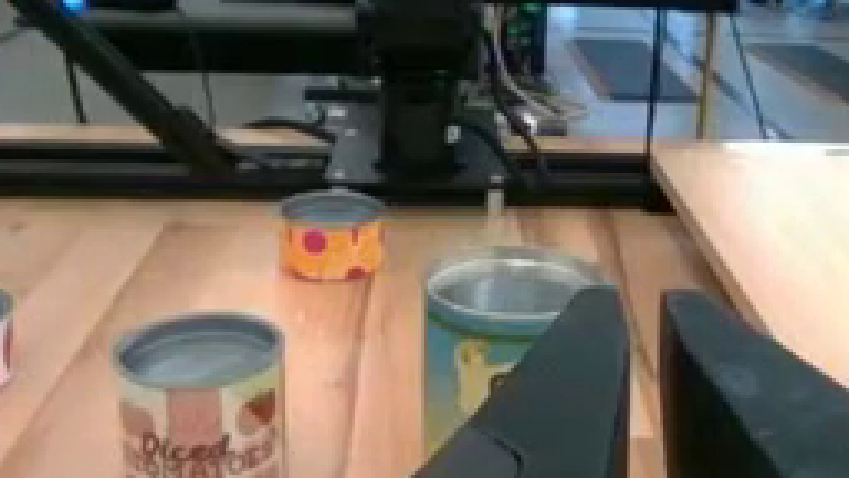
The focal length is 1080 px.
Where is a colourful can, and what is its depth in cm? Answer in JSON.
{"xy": [203, 419], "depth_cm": 39.2}
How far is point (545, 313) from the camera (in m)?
0.382
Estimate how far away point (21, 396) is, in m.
0.482
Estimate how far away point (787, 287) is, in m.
0.536
